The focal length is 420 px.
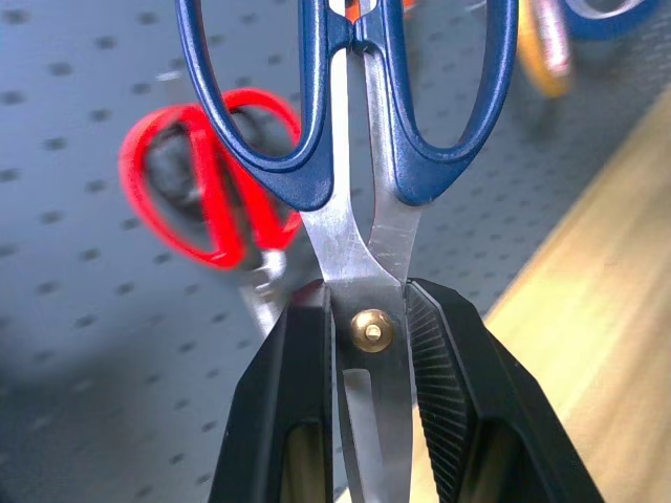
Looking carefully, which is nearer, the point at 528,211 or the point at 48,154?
the point at 48,154

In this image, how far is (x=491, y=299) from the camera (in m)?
0.40

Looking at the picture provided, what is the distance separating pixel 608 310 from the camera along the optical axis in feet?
1.05

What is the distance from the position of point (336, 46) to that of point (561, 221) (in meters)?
0.42

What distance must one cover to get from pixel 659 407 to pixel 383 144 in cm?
28.0

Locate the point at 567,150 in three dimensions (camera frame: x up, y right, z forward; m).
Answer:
(0.107, 0.240, 0.424)

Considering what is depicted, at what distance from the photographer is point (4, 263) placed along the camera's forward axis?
0.20 m

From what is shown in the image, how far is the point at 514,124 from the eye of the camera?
0.37 meters

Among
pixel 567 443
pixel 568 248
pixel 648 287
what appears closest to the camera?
pixel 567 443

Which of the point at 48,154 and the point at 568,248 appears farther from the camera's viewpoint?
the point at 568,248

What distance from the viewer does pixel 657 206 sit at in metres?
0.37

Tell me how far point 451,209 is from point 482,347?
299mm

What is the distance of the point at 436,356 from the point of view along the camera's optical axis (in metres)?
0.08

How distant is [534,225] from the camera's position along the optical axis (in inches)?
16.42

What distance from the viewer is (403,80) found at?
8.9 cm

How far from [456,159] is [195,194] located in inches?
6.15

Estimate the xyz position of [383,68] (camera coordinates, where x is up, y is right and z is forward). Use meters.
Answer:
(0.040, 0.010, 0.089)

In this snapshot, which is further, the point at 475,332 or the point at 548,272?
the point at 548,272

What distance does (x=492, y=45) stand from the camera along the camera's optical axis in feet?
0.32

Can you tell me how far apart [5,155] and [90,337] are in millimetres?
101

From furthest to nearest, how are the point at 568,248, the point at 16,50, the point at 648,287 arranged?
the point at 568,248 → the point at 648,287 → the point at 16,50

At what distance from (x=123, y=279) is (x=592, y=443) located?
11.88 inches

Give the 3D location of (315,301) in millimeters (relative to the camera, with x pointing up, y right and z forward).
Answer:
(-10, -4, 88)
